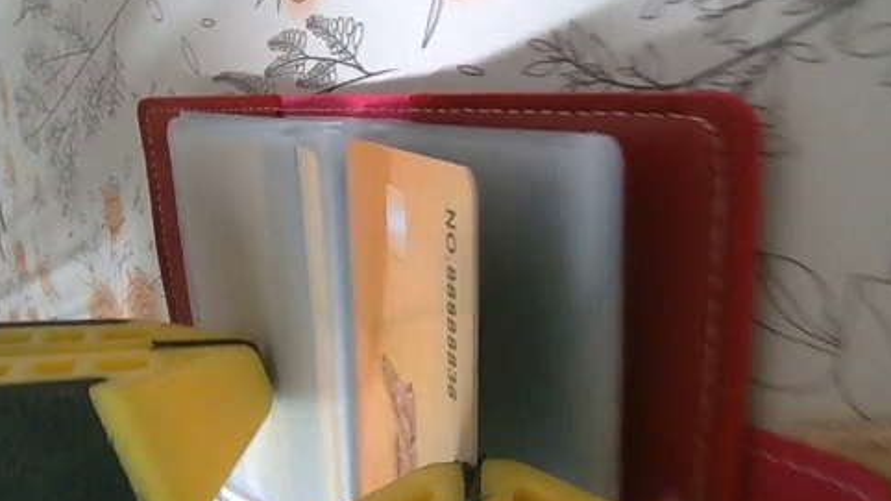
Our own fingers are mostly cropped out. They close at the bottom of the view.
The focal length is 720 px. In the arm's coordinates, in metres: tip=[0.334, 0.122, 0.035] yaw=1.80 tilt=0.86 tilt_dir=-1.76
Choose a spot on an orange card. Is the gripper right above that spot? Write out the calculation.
Orange card: at (411, 317)
Going straight down, the gripper lands at: (547, 462)
Offset right in the image: about -0.016 m
Offset up in the image: about 0.020 m
Image right, in the arm's axes = (cos(yaw), sin(yaw)) = (cos(1.80), sin(1.80)) = (-0.227, 0.974)
Image up, in the arm's axes = (-sin(yaw), cos(yaw)) = (-0.974, -0.227)
Move = offset right * image right + offset up * image up = -0.016 * (-0.227, 0.974) + 0.020 * (-0.974, -0.227) = (-0.016, -0.020) m
Goal = tip + move = (0.334, 0.122) + (-0.016, -0.020) = (0.318, 0.102) m
Distance to move = sqrt((-0.016)^2 + (-0.020)^2) = 0.026 m
Lined up (within 0.02 m)? 0.026 >= 0.02, so no
